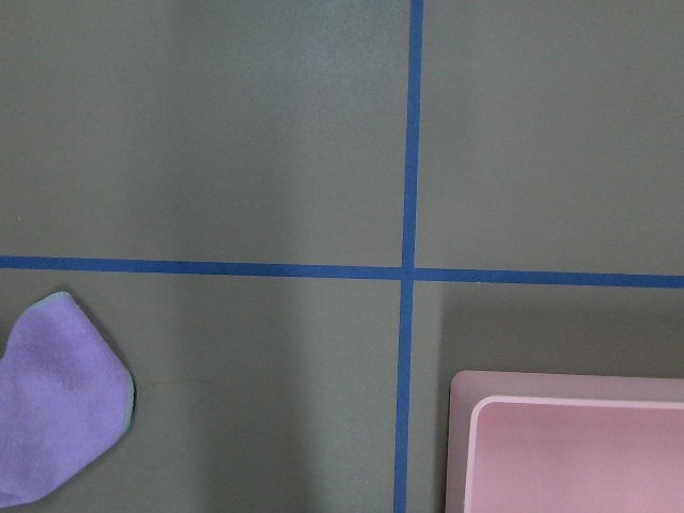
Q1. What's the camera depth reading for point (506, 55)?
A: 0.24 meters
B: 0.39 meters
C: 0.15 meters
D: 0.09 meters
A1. B

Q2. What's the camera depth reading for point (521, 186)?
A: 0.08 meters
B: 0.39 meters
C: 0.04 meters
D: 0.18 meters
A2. B

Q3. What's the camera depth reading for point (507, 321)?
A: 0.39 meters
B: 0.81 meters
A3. A

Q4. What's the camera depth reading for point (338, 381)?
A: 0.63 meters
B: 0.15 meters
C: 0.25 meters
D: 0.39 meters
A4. D

